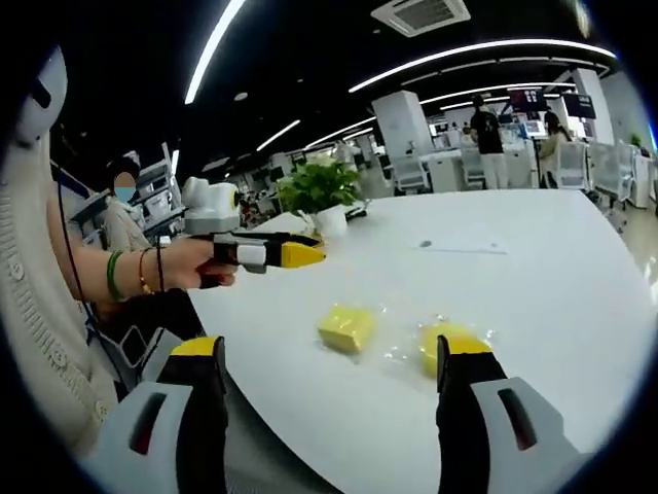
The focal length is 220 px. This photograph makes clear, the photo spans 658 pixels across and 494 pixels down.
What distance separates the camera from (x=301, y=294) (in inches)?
23.23

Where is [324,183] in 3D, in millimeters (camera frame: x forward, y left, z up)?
(853, 25, 242)

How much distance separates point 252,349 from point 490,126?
118.48 inches

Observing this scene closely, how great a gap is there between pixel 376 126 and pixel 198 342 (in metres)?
6.14

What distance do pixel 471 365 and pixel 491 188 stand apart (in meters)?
3.02

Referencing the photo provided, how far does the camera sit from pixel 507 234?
0.47 metres

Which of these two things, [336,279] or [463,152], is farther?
[463,152]

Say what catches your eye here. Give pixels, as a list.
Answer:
- white table (536,297)

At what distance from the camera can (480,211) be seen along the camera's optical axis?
67.1 centimetres

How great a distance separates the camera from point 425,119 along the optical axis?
15.668 feet

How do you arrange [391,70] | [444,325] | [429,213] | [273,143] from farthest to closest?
[273,143] → [391,70] → [429,213] → [444,325]

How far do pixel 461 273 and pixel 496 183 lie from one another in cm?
262.1

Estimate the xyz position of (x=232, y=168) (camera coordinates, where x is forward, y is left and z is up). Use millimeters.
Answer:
(5513, 2800, 2160)

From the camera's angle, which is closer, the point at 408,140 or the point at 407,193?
the point at 407,193

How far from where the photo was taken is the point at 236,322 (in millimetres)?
547

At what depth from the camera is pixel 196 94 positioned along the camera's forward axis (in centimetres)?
182.8

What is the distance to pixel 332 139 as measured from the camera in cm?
543.2

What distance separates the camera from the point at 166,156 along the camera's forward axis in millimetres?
1666
